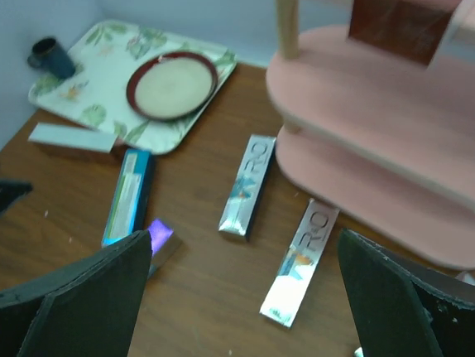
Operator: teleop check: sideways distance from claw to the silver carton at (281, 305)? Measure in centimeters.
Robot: Right by 4.9 cm.
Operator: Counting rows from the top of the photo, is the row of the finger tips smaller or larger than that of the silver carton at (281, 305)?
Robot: Smaller.
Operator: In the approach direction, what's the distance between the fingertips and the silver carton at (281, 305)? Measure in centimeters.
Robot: 8.9 cm.
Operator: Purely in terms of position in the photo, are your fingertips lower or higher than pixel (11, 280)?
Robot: Higher.
